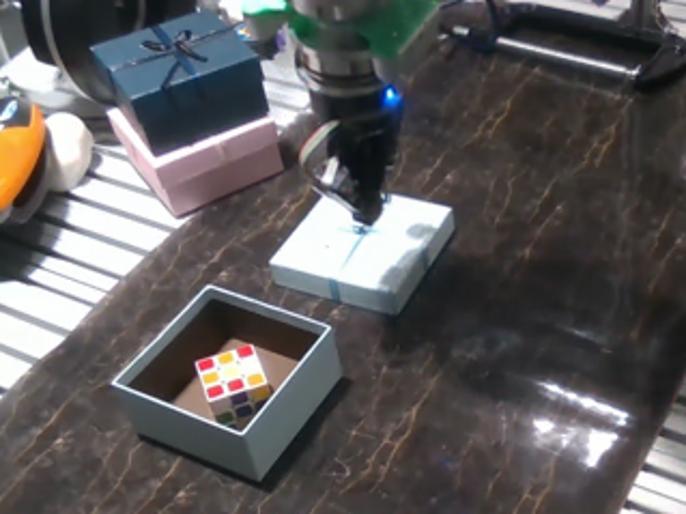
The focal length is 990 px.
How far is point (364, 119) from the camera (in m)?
0.84
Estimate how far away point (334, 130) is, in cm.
85.8
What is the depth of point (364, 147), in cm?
88.5
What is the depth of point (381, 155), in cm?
92.3
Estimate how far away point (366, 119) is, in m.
0.84
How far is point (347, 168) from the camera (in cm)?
92.0
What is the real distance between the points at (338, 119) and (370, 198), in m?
0.12
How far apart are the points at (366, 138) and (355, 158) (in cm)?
2.0
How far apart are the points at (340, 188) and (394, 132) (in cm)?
9.7
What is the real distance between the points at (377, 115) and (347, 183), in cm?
7.3
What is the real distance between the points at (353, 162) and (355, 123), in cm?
5.1
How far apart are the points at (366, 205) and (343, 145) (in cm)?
9.8
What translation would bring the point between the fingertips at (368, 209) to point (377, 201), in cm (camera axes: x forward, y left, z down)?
-0.7, -0.9, -0.7
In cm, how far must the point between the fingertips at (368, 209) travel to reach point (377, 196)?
1.9
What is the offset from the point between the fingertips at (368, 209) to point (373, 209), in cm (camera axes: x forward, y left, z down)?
-1.8, -0.6, 0.3
